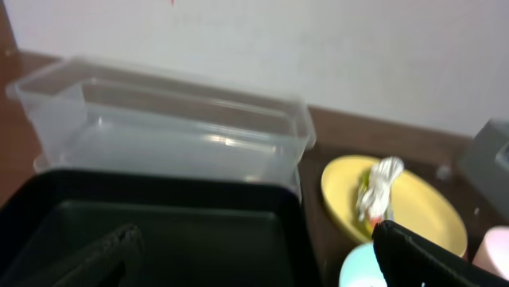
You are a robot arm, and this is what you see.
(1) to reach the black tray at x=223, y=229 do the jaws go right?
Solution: no
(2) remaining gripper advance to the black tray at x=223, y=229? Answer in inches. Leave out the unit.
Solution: 5.6
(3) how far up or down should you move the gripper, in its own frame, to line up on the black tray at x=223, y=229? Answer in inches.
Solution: down 5.4
